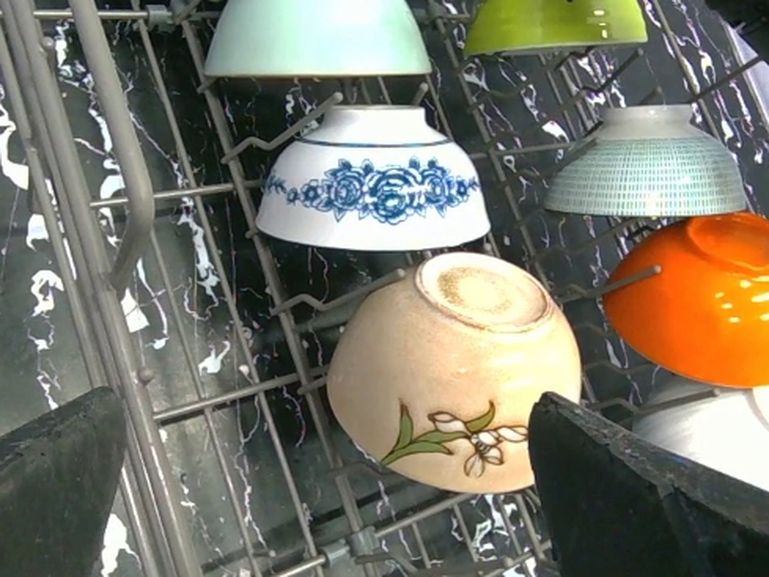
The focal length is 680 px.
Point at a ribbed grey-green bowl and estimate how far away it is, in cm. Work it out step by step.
Pixel: (645, 165)
Edge pixels: (557, 165), (735, 159)
Size in the image = √((735 - 557)² + (165 - 159)²) = 178 px
Physical size ≈ 9.5 cm
Distance = focal length · physical size / size in the image = 680 · 9.5 / 178 = 36.3 cm
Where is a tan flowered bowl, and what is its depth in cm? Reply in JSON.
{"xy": [452, 370], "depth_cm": 26.6}
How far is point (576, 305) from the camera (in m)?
0.500
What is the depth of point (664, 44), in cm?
64.8
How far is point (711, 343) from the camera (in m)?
0.351
